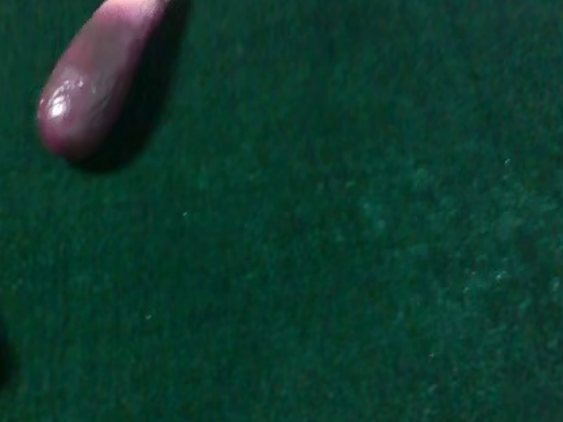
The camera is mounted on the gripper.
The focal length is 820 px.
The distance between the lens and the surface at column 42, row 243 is 451 mm.
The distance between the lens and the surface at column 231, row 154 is 478 mm.
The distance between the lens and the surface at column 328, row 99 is 498 mm.
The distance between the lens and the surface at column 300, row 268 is 437 mm.
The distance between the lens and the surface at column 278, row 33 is 528 mm.
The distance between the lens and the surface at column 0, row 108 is 504 mm.
